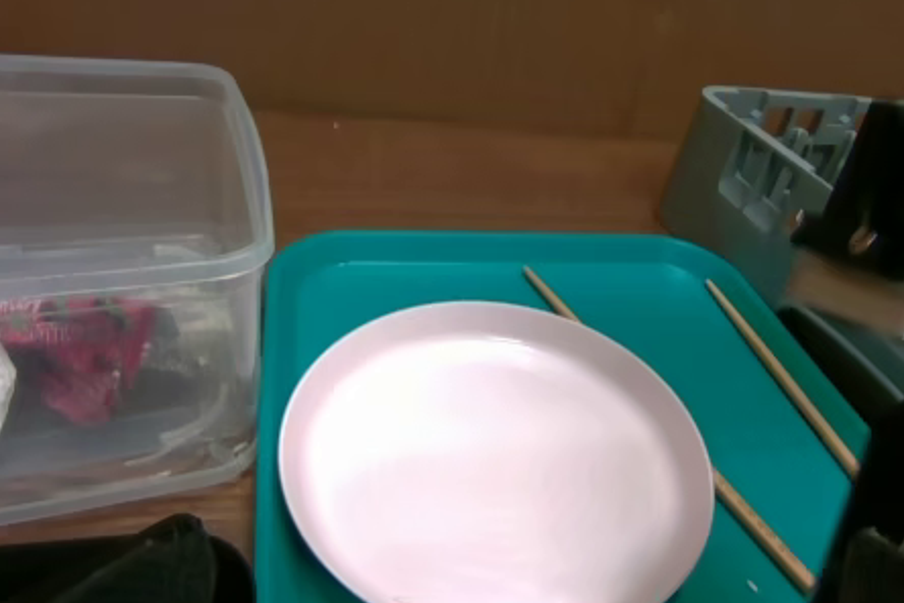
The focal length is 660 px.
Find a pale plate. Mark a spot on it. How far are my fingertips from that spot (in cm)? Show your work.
Where the fingertips would meet: at (523, 552), depth ≈ 9.5 cm
Pale plate: at (499, 487), depth ≈ 28.6 cm
Ahead = object depth - fingertip depth = 28.6 - 9.5 = 19.1 cm
Right of the fingertips ≈ -1.2 cm
Down from the fingertips ≈ 4.0 cm
Total distance = √(ahead² + right² + down²) = √(19.1² + (-1.2)² + 4.0²) = 19.6 cm
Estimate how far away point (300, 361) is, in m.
0.326
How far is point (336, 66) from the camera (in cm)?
54.5
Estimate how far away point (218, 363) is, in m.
0.246
